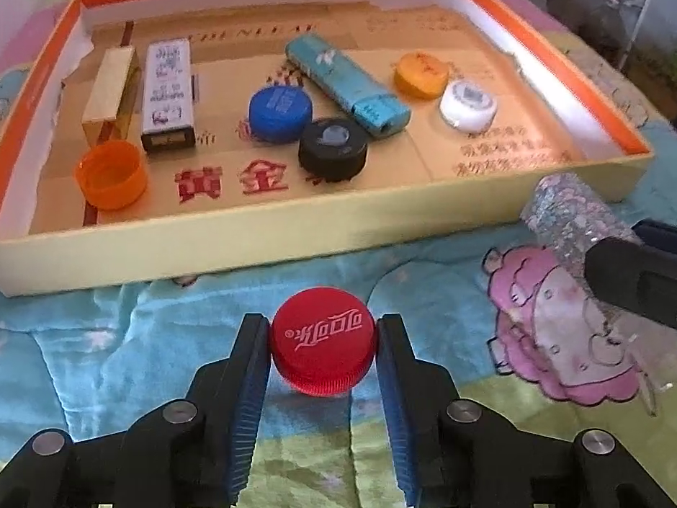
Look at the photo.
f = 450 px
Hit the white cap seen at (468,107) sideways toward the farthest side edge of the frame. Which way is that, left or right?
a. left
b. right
a
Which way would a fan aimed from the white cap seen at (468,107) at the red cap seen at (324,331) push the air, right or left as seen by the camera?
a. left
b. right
a
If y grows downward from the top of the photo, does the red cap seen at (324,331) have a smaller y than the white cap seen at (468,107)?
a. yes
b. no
b
